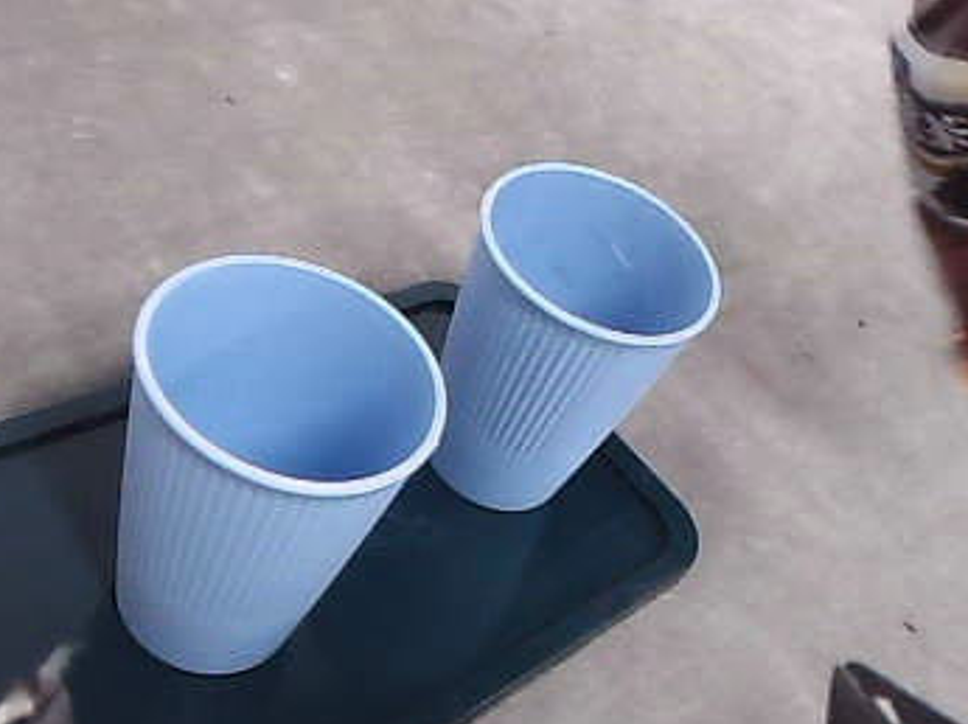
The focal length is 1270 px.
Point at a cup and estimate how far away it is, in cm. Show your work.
Position in the image: (590, 287)
Endpoints: (470, 264), (628, 408)
Size in the image = sqrt((628 - 470)^2 + (408 - 264)^2) = 214 px
True size ≈ 7.2 cm
Distance = focal length * true size / size in the image = 1270 * 7.2 / 214 = 42.7 cm
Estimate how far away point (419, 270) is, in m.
0.557
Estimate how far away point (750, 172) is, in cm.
70.9
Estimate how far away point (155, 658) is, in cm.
38.6
